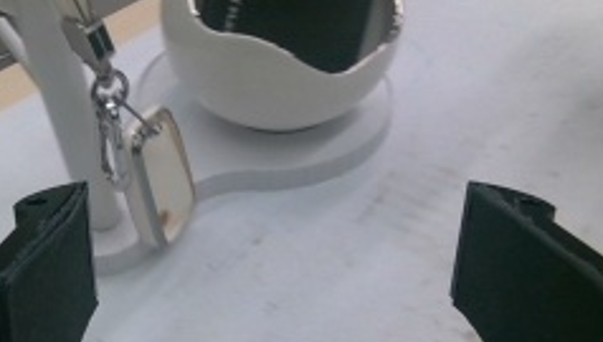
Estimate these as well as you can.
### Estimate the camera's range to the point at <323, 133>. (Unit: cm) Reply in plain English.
The camera sees the point at <323, 133> at a depth of 33.8 cm.

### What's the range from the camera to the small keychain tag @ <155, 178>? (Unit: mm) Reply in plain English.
The depth of the small keychain tag @ <155, 178> is 252 mm.

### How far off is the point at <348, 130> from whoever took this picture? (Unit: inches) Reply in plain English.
In this image, the depth of the point at <348, 130> is roughly 13.4 in.

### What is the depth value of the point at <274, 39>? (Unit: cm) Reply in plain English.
The z-distance from the camera to the point at <274, 39> is 30.6 cm.

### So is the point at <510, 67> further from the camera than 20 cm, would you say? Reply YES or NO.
YES

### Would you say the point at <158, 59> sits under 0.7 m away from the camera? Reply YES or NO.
YES

